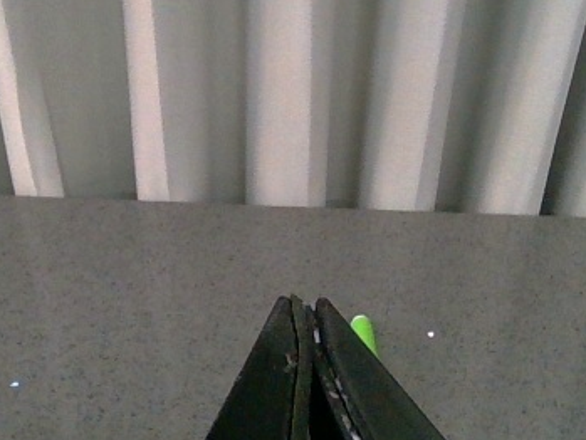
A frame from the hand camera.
The distance from the camera to pixel column 440, row 167 comes out to 660 millimeters.
The actual distance between pixel column 581, row 86 and pixel column 440, row 167 is close to 142 millimeters.
distance from pixel column 296, row 31 to pixel column 467, row 422 is roughly 326 millimeters
